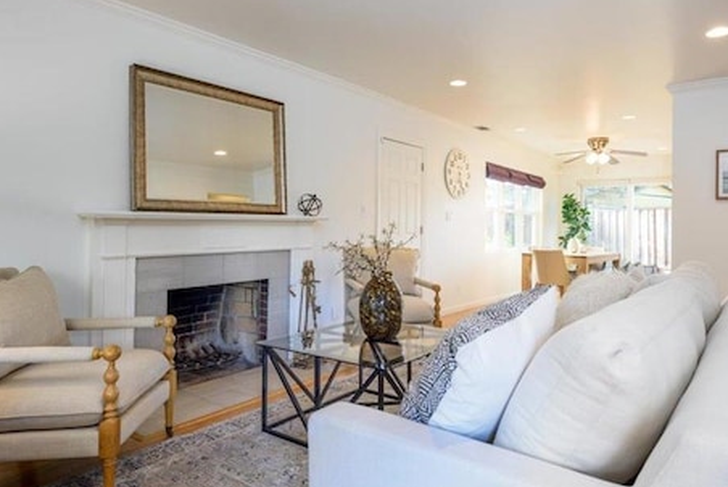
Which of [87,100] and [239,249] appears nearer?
[87,100]

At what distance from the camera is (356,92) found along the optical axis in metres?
4.61

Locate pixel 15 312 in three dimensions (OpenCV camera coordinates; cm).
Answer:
(-138, 27, 224)

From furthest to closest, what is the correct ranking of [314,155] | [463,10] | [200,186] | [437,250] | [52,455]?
[437,250], [314,155], [200,186], [463,10], [52,455]

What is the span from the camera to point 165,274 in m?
3.33

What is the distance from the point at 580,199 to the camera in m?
8.92

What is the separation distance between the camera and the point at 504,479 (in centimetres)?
97

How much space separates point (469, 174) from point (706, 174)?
2.76 metres

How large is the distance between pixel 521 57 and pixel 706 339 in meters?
2.64

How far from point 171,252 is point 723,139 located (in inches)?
166

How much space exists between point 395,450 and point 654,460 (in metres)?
0.51

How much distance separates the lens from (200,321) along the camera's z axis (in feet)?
12.6

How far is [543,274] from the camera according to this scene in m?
6.48

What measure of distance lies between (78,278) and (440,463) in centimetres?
255

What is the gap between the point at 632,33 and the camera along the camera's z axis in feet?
10.2

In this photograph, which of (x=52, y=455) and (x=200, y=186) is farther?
(x=200, y=186)

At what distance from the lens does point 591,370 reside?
0.98m

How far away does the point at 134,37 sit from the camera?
3.13 metres

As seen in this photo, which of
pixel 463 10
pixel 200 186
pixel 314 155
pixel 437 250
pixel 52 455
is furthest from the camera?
pixel 437 250

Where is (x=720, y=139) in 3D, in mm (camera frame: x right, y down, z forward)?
(2876, -837, 4022)

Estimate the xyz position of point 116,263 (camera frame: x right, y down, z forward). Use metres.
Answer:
(-1.36, 0.11, 3.06)

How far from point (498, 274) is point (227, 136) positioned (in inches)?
183

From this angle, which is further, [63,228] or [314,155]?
[314,155]
